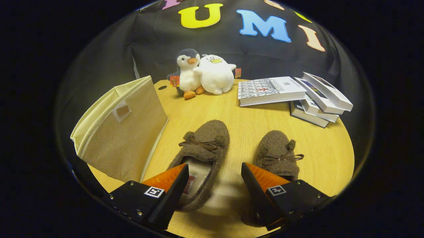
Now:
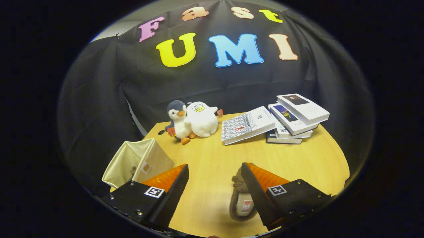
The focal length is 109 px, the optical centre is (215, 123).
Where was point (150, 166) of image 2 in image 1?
[130, 111]
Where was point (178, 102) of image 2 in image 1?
[191, 49]
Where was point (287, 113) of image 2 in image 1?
[316, 90]
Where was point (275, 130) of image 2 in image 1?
[302, 102]
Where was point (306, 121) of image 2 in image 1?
[336, 102]
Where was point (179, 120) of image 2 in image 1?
[187, 68]
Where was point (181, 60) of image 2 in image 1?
[202, 23]
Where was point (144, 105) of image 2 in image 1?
[151, 63]
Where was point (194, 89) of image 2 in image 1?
[211, 50]
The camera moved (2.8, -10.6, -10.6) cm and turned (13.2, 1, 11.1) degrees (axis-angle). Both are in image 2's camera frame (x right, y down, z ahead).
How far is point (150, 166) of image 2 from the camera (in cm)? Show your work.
Same point in image 1: (130, 111)
Lens distortion: too large to triangulate
Estimated depth ≈ 26.9 cm
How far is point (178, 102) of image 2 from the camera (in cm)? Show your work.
Same point in image 1: (191, 49)
Lens distortion: too large to triangulate
Estimated depth ≈ 49.7 cm
